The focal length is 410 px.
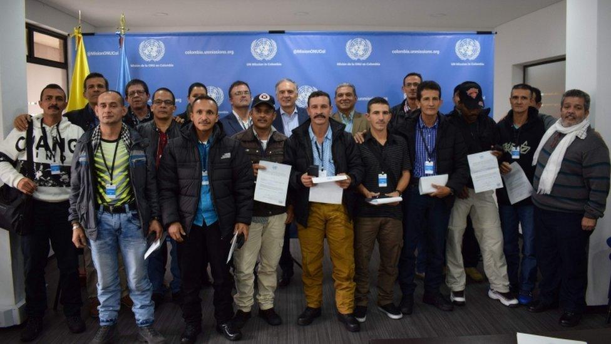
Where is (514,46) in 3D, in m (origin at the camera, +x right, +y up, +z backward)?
(3.82, 2.28, -7.56)

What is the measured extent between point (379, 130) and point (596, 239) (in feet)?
6.71

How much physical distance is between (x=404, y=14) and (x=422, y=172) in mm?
4594

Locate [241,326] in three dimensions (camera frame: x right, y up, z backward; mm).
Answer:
(-493, -1183, -3188)

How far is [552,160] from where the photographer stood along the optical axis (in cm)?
320

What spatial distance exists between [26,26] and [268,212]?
499 cm

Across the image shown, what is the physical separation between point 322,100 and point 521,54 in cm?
593

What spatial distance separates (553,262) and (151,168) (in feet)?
10.7

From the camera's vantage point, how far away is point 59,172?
10.1 feet

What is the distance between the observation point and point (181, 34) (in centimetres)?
476

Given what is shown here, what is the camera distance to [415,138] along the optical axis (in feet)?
11.1

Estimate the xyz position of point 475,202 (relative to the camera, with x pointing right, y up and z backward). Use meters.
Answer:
(1.48, -0.26, -3.62)

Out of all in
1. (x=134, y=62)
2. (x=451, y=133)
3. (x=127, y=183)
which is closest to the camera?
(x=127, y=183)

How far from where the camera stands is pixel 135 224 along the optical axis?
9.29 feet

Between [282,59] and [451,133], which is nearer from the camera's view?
[451,133]

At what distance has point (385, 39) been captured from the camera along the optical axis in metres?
4.81

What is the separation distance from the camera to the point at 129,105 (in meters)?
3.80

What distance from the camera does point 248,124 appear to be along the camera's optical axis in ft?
13.3

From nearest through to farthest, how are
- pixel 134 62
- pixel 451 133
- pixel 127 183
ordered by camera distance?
pixel 127 183
pixel 451 133
pixel 134 62

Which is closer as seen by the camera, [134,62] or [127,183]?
[127,183]

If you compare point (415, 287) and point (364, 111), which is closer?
point (415, 287)

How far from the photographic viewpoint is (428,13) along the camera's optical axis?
6.95 meters

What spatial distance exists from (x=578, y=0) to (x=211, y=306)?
4079mm
